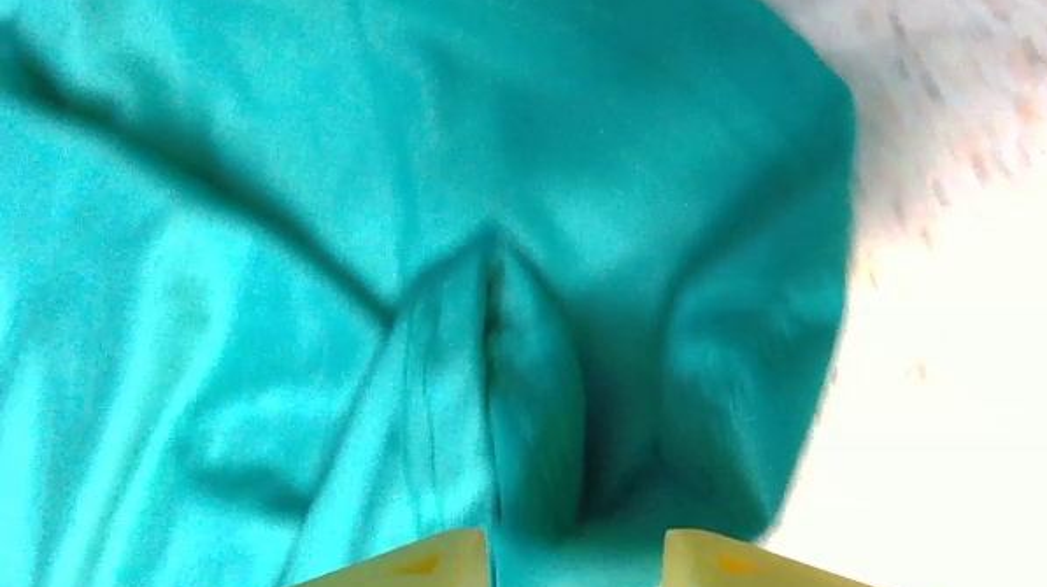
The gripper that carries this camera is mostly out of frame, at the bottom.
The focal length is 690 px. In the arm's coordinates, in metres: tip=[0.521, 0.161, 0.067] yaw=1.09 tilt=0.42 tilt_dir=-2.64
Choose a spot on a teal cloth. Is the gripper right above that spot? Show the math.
Teal cloth: pixel (427, 212)
Going straight down, the gripper lands at: (647, 443)
Offset right in the image ≈ -0.047 m
Offset up in the image ≈ 0.042 m
Image right, in the arm's axes = (cos(yaw), sin(yaw)) = (cos(1.09), sin(1.09)) = (0.462, 0.887)
Image up, in the arm's axes = (-sin(yaw), cos(yaw)) = (-0.887, 0.462)
Move = offset right · image right + offset up · image up = -0.047 · (0.462, 0.887) + 0.042 · (-0.887, 0.462) = (-0.059, -0.022) m
New position = tip + move = (0.521, 0.161) + (-0.059, -0.022) = (0.462, 0.139) m
Distance to move = √((-0.059)² + (-0.022)²) = 0.063 m
Lined up (within 0.02 m)? 0.063 ≥ 0.02, so no
